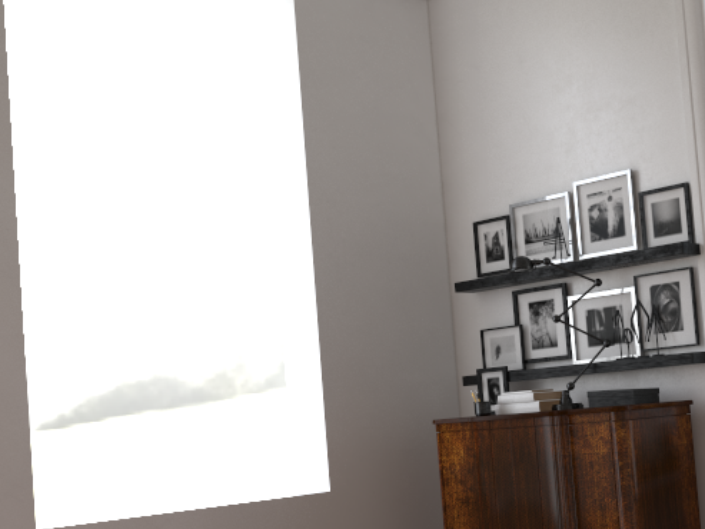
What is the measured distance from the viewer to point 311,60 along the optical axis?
6.85 m

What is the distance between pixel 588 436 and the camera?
226 inches

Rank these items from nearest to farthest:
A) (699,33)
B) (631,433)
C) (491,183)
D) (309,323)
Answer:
(631,433)
(699,33)
(309,323)
(491,183)

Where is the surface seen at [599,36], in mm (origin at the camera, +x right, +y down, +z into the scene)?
(1281, -1179, 6562)

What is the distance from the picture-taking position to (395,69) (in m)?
7.27

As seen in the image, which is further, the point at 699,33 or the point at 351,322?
the point at 351,322

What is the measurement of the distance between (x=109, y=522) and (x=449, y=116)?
309 centimetres

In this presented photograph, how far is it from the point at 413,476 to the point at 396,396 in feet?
1.49

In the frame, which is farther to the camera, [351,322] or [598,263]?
[351,322]

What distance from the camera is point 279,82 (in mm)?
6905

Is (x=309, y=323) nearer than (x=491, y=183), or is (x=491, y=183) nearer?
(x=309, y=323)

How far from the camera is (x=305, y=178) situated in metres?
6.73

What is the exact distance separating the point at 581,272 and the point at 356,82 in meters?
1.66

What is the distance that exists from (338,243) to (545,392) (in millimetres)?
1378

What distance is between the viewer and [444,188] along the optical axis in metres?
7.38

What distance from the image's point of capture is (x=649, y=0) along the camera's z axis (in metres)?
6.34

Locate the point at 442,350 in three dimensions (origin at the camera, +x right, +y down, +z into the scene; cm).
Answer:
(52, 49, 721)

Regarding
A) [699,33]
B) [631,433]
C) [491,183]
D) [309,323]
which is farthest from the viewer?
[491,183]

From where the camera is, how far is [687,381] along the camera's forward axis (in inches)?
240

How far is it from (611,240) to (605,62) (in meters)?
0.93

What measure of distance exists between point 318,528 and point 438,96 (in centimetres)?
262

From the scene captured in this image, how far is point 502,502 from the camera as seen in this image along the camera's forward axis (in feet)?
19.8

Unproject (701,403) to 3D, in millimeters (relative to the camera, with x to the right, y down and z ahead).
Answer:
(1693, 674, 6023)
